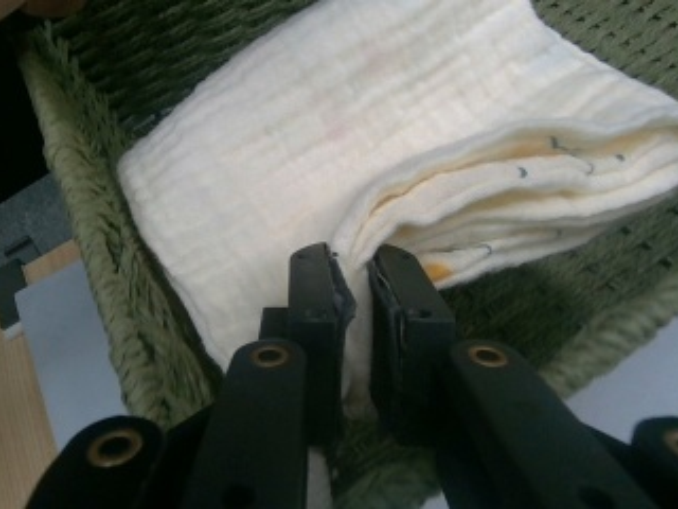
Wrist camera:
Tell me which of the spot at pixel (x=221, y=191) and the spot at pixel (x=640, y=236) sits nearer to the lens. -> The spot at pixel (x=221, y=191).
The spot at pixel (x=397, y=367) is how far from the camera? -> Approx. 7.7 cm.
What's the range from the camera to the spot at pixel (x=490, y=321)? -> Approx. 20.4 cm.
camera to the spot at pixel (x=320, y=423) distance pls -> Approx. 7.6 cm.
